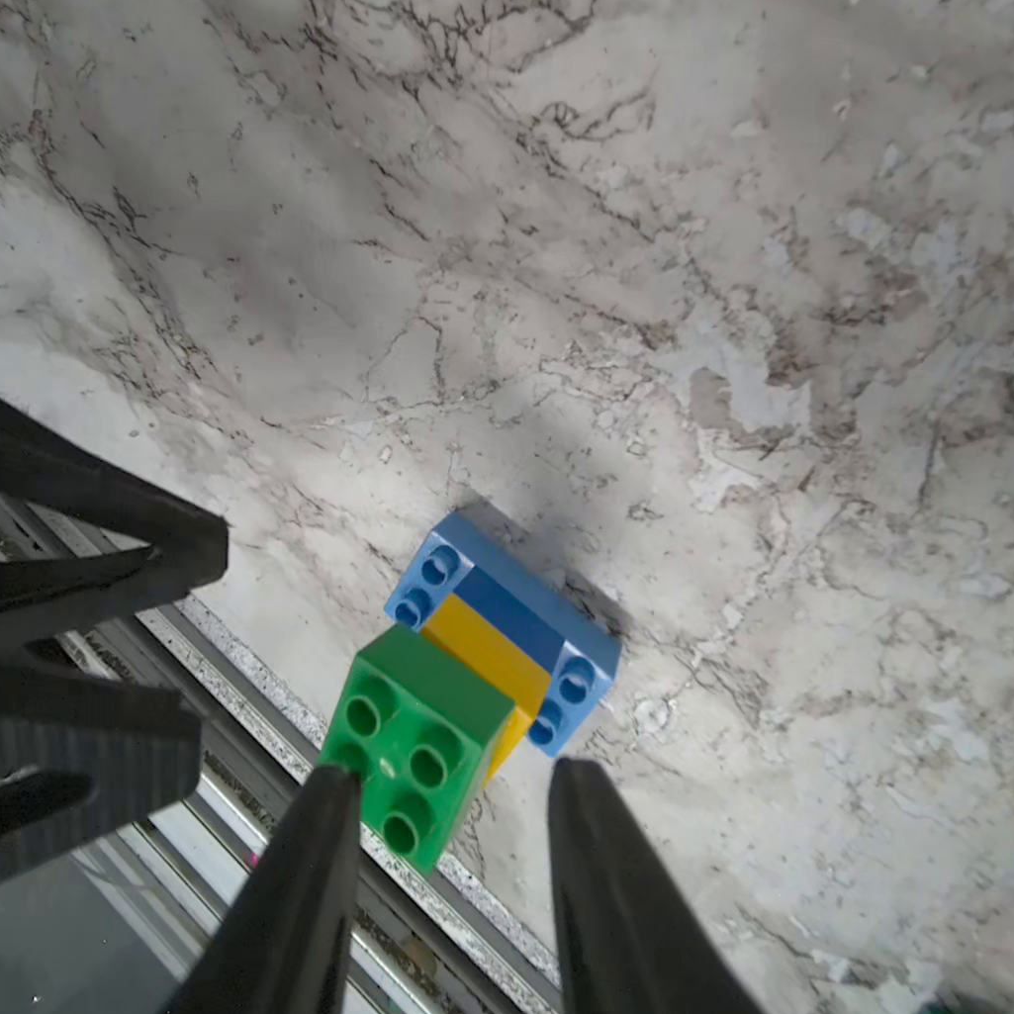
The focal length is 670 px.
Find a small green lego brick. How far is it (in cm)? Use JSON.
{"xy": [422, 715], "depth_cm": 12.2}
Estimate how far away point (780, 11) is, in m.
0.16
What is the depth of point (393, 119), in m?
0.20
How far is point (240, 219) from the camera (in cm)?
22.4
